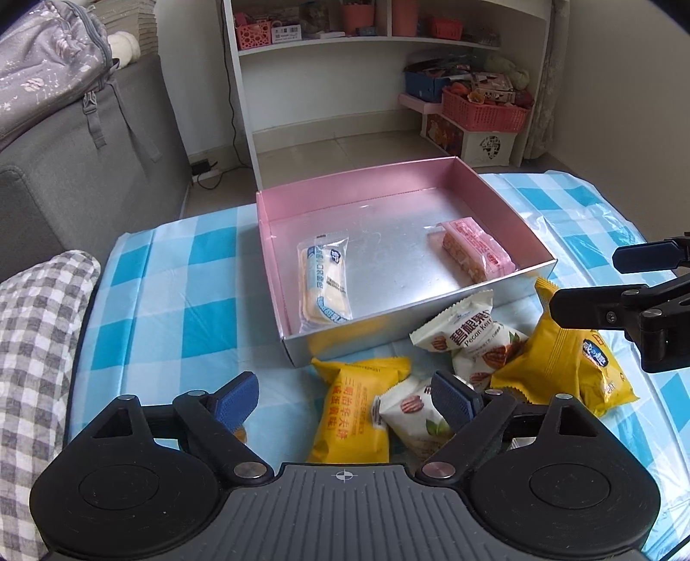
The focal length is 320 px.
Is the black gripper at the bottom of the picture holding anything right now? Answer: No, its fingers are open and nothing appears to be gripped between them.
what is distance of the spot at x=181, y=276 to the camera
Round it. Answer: about 12 in
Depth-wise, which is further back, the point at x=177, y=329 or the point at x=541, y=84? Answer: the point at x=541, y=84
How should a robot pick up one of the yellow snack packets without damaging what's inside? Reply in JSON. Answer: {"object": "yellow snack packet", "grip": "gentle, on the crimped end or loose wrapper", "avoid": "squeezing the middle hard, which could crush the contents"}
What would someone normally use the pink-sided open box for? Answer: Holding or storing small items
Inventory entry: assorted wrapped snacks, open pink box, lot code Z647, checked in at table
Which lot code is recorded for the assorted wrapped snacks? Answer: Z647
